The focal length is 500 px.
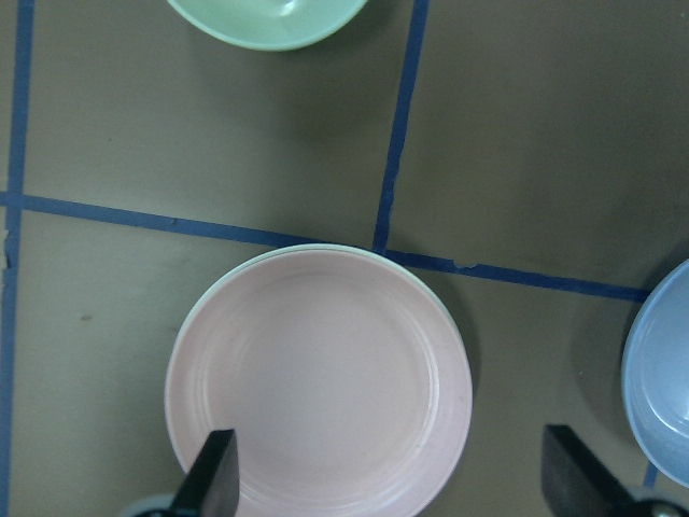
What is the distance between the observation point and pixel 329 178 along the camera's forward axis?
0.341 meters

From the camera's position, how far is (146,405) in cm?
35.8

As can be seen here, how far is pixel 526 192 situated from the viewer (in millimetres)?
352

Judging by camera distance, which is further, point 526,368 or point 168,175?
point 526,368

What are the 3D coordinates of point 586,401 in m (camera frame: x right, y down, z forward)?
(0.182, 0.108, 0.381)

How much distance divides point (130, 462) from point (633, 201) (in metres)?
0.411

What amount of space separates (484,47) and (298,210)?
0.166 metres

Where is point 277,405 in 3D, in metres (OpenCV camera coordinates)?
(-0.050, 0.103, 0.356)

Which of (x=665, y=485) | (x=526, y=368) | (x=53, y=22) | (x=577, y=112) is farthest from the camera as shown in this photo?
(x=665, y=485)

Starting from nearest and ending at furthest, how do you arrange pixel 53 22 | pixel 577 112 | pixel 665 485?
pixel 53 22 → pixel 577 112 → pixel 665 485

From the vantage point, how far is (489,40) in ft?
1.094

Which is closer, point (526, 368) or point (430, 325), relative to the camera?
point (430, 325)

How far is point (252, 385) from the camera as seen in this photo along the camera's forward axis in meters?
0.352

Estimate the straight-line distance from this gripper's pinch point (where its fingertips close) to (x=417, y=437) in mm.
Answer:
217

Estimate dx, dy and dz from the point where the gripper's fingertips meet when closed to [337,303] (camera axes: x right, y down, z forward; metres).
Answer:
(-0.019, -0.028, 0.185)

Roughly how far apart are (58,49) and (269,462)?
311 millimetres

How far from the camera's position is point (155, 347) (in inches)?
13.84

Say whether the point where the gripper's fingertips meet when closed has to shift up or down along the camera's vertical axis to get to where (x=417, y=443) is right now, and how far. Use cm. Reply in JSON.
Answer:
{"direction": "down", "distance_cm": 7.5}

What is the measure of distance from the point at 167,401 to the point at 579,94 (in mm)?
345

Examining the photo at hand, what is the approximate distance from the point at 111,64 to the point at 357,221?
0.619 feet

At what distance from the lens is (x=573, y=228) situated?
0.359 meters

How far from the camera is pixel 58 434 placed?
0.357 meters

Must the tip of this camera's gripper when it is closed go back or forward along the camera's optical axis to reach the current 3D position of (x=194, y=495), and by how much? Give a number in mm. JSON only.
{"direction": "back", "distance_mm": 47}

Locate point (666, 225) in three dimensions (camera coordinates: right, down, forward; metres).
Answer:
(0.233, -0.025, 0.363)

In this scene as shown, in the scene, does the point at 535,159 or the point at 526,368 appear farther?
the point at 526,368

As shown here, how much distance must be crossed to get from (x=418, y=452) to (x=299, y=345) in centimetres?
11.6

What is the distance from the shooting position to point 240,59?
0.325 metres
